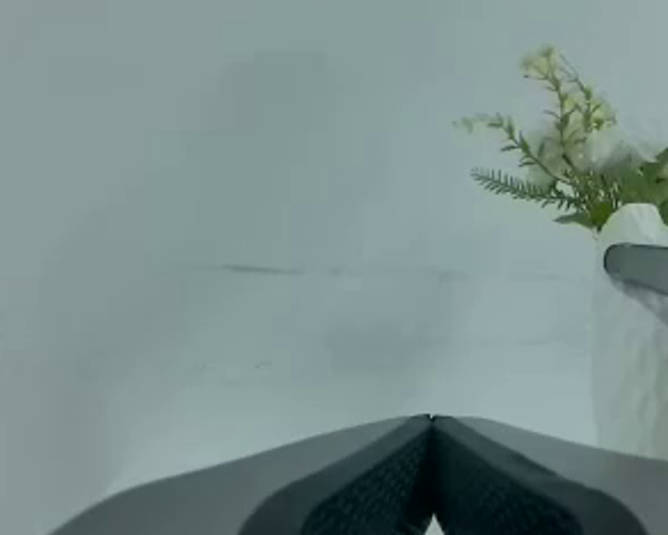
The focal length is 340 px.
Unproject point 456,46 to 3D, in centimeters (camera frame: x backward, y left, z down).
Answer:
(-48.4, -18.6, -37.3)

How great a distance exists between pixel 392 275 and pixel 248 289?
208 mm

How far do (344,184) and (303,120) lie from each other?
4.49 inches

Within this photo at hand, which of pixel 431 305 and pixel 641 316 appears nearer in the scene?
pixel 641 316

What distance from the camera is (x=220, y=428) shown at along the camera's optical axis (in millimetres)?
522

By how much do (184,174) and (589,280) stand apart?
68.9 centimetres

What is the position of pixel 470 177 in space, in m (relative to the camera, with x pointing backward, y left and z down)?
(-0.498, -0.209, -0.143)

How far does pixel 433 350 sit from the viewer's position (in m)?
0.513

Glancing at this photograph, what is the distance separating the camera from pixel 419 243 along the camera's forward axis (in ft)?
1.652

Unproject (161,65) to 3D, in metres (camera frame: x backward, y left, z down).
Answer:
(-0.490, 0.284, -0.302)

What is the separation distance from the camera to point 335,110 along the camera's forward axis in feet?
1.618

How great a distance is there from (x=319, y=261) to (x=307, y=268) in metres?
0.019

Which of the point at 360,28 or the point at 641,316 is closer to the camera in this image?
the point at 641,316

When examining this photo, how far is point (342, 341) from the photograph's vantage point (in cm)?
51.2

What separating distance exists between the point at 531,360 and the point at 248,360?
455mm

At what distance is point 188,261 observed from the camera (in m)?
0.506

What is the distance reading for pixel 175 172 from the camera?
499mm

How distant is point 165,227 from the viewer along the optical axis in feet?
1.653

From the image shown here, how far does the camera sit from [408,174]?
1.632 ft

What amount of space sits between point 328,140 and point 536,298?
423 mm

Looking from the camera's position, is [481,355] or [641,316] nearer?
[641,316]
